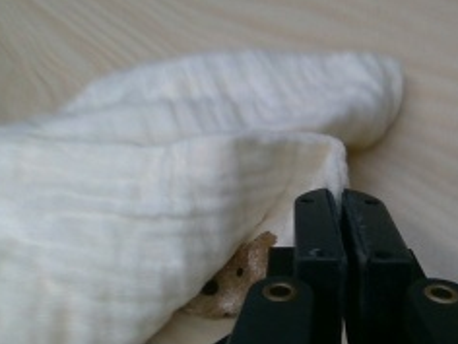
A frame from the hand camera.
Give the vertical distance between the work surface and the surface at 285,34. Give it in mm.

0

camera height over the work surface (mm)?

132

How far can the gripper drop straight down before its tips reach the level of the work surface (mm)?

31

